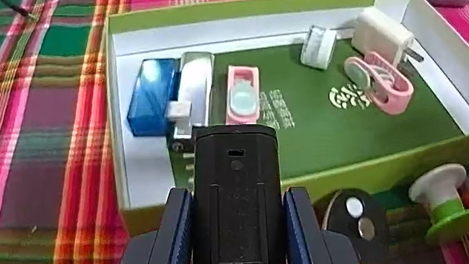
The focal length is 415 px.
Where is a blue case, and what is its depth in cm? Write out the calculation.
Pixel: (151, 97)
Opposite edges: (132, 93), (172, 101)
Apparent size = sqrt((172 - 132)^2 + (101 - 93)^2) = 41 px
Real size ≈ 2.4 cm
Depth = focal length * real size / apparent size = 415 * 2.4 / 41 = 24.3 cm
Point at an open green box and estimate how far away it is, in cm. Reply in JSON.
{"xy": [370, 167], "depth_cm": 18.4}
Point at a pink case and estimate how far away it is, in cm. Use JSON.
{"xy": [242, 94], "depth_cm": 23.1}
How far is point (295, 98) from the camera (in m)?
0.260
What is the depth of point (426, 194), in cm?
19.2
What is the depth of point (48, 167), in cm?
21.5
